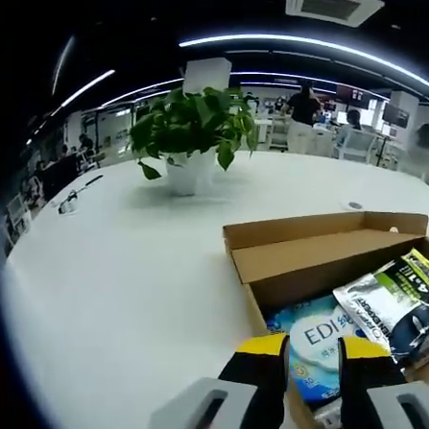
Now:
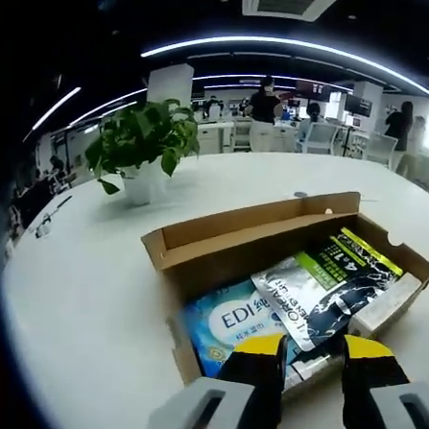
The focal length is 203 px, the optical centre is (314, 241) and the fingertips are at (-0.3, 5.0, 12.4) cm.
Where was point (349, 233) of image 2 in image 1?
[418, 255]
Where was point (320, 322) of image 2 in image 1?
[400, 340]
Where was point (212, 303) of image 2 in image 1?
[292, 318]
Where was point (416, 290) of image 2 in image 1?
out of view
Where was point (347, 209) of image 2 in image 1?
[416, 231]
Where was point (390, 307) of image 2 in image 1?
out of view
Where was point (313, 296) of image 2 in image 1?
[393, 314]
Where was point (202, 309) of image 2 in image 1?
[282, 324]
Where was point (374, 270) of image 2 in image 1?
out of view
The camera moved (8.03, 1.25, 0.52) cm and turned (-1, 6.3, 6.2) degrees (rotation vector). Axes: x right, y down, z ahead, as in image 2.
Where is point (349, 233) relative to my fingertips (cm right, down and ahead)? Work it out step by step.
Same point in image 1: (418, 255)
Lens distortion: too large to triangulate
Depth by eye ~ 29.9 cm
Right of the camera = (x - centre x) * depth / focal length = (349 - 314) * 29.9 / 203 = 5.2 cm
Down from the camera = (y - centre y) * depth / focal length = (233 - 241) * 29.9 / 203 = -1.2 cm
Offset = (right, down, depth) - fingertips = (5.2, -1.2, 29.9) - (-0.3, 5.0, 12.4) = (5.5, -6.2, 17.5) cm
Would the fingertips close on that exact spot? no
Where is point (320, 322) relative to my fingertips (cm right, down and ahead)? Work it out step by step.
Same point in image 1: (400, 340)
Lens distortion: too large to triangulate
Depth by eye ~ 20.0 cm
Right of the camera ~ 0.6 cm
Down from the camera ~ 8.5 cm
Offset = (right, down, depth) - fingertips = (0.6, 8.5, 20.0) - (-0.3, 5.0, 12.4) = (0.9, 3.5, 7.6) cm
Would the fingertips close on that exact spot? no
